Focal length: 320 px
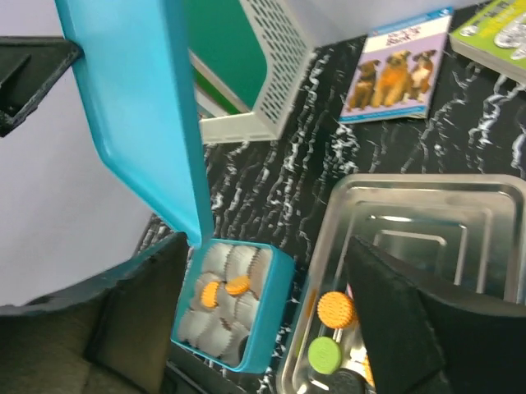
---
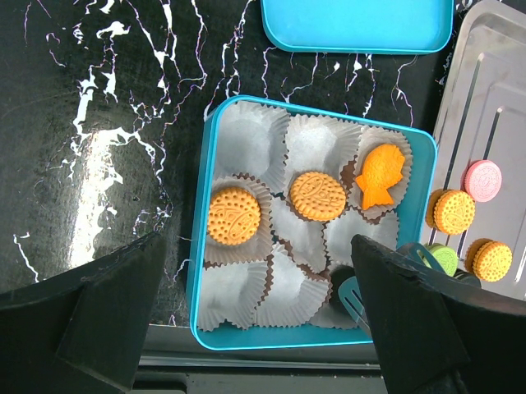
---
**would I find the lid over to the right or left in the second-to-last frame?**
Left

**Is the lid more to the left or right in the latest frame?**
Right

